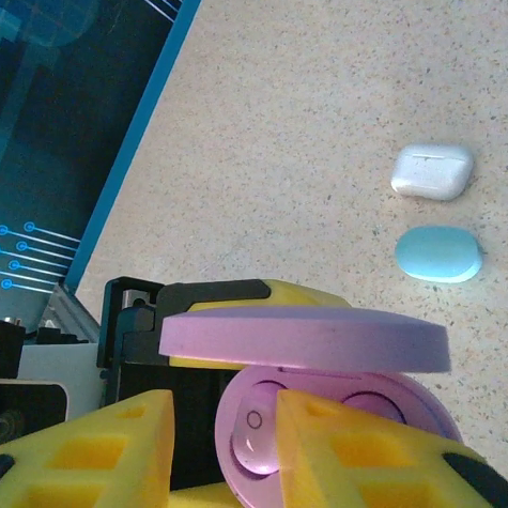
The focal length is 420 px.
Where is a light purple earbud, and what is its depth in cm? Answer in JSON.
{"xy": [254, 437], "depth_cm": 9.9}
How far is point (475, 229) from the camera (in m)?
0.32
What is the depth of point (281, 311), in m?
0.08
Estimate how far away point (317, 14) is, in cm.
48.9
